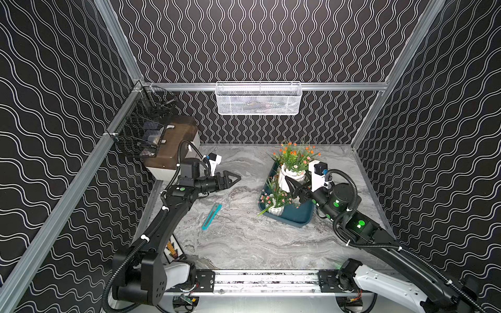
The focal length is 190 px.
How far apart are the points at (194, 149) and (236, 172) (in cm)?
41.6
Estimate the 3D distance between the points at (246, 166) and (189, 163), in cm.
52.4
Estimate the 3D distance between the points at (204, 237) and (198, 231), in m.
0.04
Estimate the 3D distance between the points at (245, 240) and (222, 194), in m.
0.26
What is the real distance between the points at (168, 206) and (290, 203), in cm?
48.1
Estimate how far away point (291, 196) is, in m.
0.64
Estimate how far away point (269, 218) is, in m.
0.92
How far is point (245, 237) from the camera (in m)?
0.87
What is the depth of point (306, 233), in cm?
87.8
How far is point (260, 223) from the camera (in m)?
0.91
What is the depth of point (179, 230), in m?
0.89
